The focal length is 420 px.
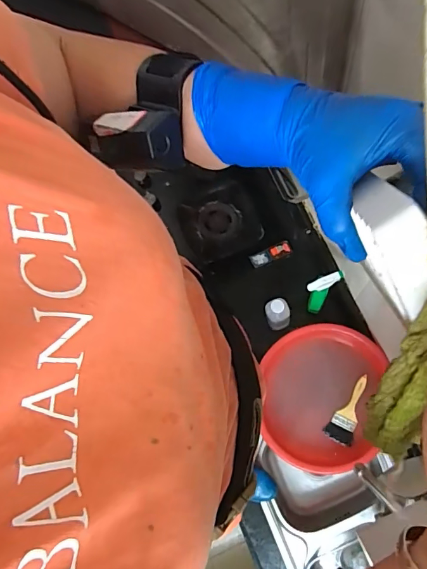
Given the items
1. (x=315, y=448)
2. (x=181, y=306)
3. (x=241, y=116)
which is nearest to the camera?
(x=181, y=306)

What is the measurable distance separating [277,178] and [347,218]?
1.931 ft

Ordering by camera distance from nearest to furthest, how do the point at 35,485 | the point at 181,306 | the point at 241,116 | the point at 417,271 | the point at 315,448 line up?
the point at 35,485
the point at 417,271
the point at 181,306
the point at 241,116
the point at 315,448

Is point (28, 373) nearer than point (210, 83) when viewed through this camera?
Yes

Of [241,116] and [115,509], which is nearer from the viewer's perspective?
[115,509]

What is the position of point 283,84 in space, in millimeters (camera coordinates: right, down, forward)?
(45, -122, 264)

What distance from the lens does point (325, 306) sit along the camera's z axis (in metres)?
1.166

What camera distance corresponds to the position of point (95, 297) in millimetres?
183

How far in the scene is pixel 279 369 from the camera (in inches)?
48.55

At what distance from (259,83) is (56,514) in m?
0.253

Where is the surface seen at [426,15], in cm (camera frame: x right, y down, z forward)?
(5.4, -6.7, 10.3)

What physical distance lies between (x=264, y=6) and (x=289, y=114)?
0.350 m

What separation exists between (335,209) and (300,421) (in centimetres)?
102.4

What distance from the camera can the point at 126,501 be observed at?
0.163 meters

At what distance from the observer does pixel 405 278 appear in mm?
193

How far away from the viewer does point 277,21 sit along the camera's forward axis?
0.538 metres

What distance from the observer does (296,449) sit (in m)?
1.105

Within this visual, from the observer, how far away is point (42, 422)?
162 mm

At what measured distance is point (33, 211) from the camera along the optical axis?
0.182m

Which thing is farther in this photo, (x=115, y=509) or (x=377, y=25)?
(x=377, y=25)

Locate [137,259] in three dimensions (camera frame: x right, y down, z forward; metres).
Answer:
(-0.033, -0.010, 0.204)

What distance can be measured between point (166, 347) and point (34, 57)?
0.202 metres

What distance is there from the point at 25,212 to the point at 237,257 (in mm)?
1136
